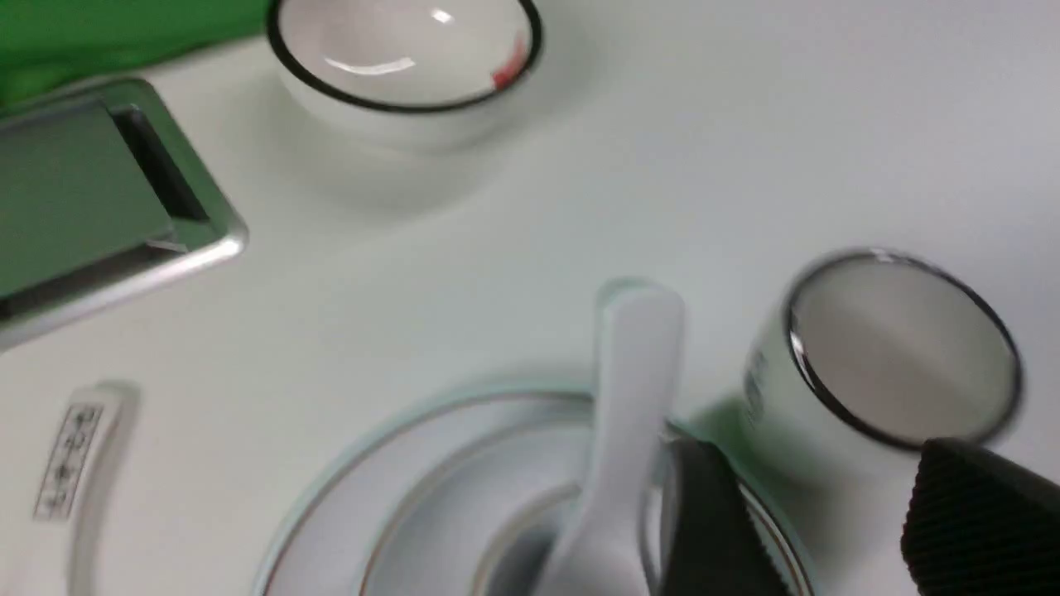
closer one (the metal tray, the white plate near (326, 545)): the white plate
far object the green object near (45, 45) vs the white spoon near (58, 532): the green object
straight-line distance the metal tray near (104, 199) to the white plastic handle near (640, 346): 245 mm
